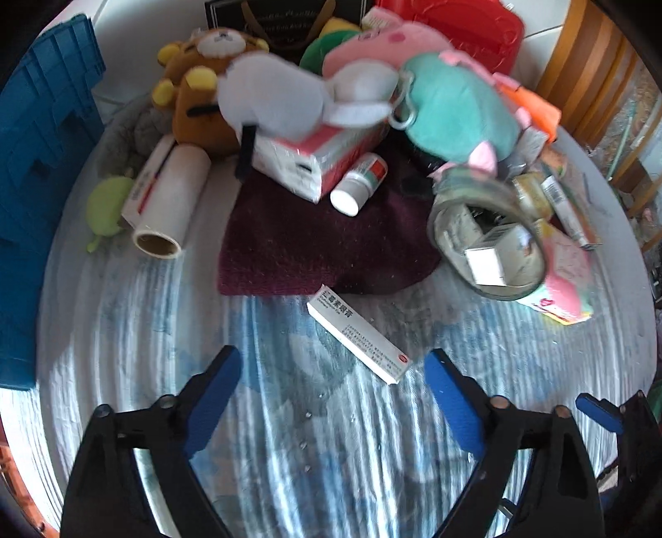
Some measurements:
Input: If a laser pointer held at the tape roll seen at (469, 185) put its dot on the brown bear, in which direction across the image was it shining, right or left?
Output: left
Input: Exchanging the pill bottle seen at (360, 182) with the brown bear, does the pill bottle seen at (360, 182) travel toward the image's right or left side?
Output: left
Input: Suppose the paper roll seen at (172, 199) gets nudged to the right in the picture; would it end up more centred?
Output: yes
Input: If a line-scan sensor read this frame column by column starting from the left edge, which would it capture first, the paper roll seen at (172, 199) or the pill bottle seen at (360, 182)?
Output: the paper roll
